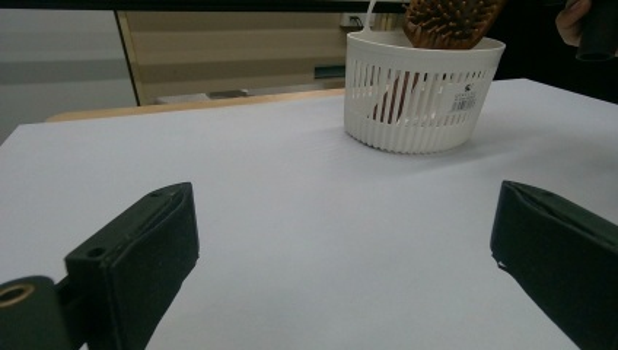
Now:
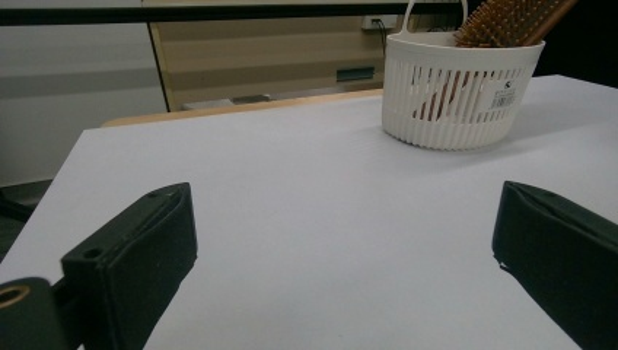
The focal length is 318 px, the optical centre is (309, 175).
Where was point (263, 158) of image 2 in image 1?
[214, 159]
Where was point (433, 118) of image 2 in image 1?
[393, 121]
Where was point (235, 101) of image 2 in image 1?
[212, 96]
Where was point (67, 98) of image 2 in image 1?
[26, 88]
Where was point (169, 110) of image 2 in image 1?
[139, 103]
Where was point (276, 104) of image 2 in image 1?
[240, 101]
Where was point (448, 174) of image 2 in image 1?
[405, 179]
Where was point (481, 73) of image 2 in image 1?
[440, 75]
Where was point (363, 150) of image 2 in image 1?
[322, 153]
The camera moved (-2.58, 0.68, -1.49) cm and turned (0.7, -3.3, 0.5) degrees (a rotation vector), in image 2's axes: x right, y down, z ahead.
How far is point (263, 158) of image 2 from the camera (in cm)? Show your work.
Same point in image 1: (214, 159)
Lens distortion: small
Corrected for the turn = (214, 159) rotated by (-0.7, 3.3, -0.5) degrees = (234, 164)
Parallax in x = 234 - 263 = -29 px
Pixels from centre = 234 - 309 = -75 px
Depth = (focal length * move right - pixels from centre * move ahead) / parallax = (318 * (-2.58) - (-75) * (-1.49)) / (-29) = (-820.44 - 111.75) / (-29) = -932.19 / (-29) = 32.1 cm
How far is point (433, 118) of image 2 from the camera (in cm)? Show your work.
Same point in image 1: (393, 121)
Lens distortion: small
Corrected for the turn = (393, 121) rotated by (-0.7, 3.3, -0.5) degrees = (412, 123)
Parallax in x = 412 - 433 = -21 px
Pixels from centre = 412 - 309 = 103 px
Depth = (focal length * move right - pixels from centre * move ahead) / parallax = (318 * (-2.58) - 103 * (-1.49)) / (-21) = (-820.44 - (-153.47)) / (-21) = -666.97 / (-21) = 31.8 cm
